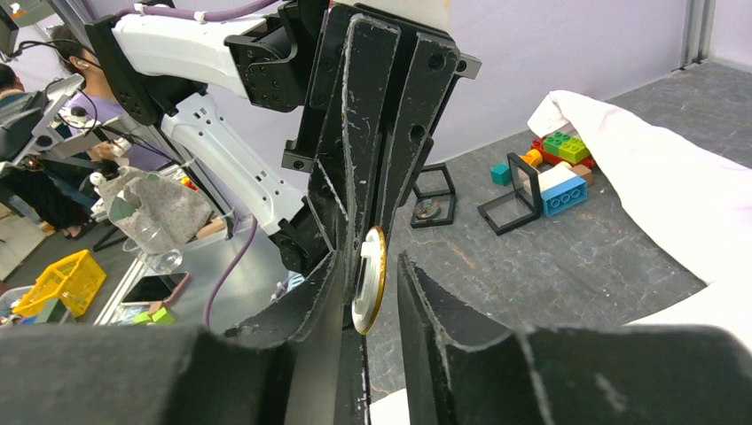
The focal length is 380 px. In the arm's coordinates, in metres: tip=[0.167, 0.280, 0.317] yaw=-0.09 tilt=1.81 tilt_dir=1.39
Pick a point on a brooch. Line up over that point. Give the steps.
Brooch: at (368, 281)
Where the gripper would land: (371, 260)
Offset right in the image ≈ -0.005 m
Offset up in the image ≈ -0.002 m
Image right, in the arm's axes = (cos(yaw), sin(yaw)) = (cos(-0.09), sin(-0.09)) = (0.996, -0.090)
Image up, in the arm's axes = (-sin(yaw), cos(yaw)) = (0.090, 0.996)
Move = offset right × image right + offset up × image up = -0.005 × (0.996, -0.090) + (-0.002) × (0.090, 0.996) = (-0.005, -0.002) m
New position = tip + move = (0.167, 0.280) + (-0.005, -0.002) = (0.162, 0.278) m
Length of the move = √((-0.005)² + (-0.002)²) = 0.005 m
Lined up before the move (within 0.02 m)? 0.005 < 0.02, so yes
